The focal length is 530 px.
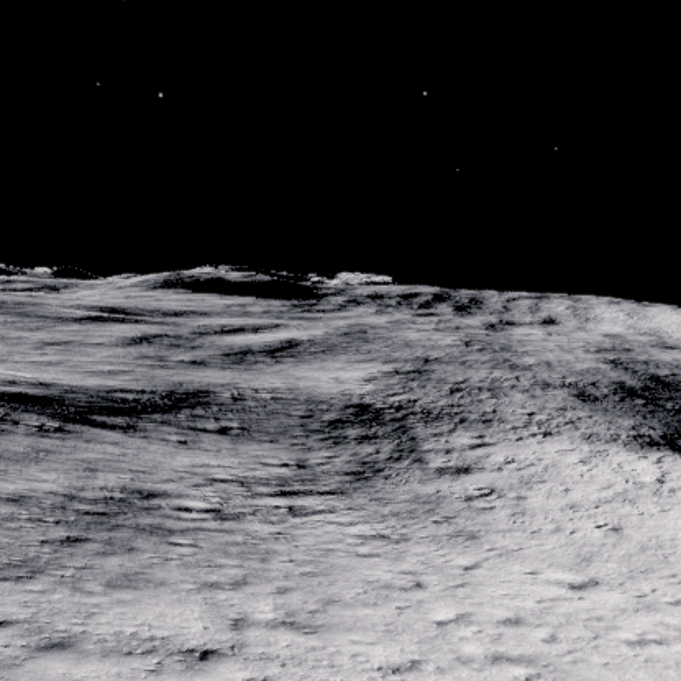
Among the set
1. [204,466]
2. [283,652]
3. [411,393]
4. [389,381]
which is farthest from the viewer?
[389,381]

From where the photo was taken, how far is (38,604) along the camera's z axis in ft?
27.7

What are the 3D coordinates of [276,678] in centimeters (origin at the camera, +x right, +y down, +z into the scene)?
(-99, 516, 776)

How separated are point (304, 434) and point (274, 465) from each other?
7.09m

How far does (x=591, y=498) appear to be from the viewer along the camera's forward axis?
83.3 ft

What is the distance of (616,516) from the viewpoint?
897 inches

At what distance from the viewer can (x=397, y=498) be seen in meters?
23.6

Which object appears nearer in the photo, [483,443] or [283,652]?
[283,652]

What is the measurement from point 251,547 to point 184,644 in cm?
648

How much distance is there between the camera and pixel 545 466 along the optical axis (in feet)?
101

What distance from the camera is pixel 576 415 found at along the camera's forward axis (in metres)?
45.0

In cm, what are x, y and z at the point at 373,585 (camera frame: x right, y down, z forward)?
(78, 621, 1313)

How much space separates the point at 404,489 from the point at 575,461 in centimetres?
1278

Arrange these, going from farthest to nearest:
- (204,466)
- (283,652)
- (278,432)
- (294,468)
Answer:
(278,432)
(294,468)
(204,466)
(283,652)

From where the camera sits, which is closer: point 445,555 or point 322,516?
point 445,555

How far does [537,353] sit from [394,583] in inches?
2737

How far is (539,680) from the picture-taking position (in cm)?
910

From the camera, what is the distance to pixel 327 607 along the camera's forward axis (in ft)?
36.5

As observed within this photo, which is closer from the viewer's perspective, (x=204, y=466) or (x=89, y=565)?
(x=89, y=565)

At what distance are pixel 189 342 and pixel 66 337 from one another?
50.1ft

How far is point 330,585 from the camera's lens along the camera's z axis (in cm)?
1265

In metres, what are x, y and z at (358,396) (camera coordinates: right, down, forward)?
(1.40, 5.10, 46.11)

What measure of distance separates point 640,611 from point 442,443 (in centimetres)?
2118
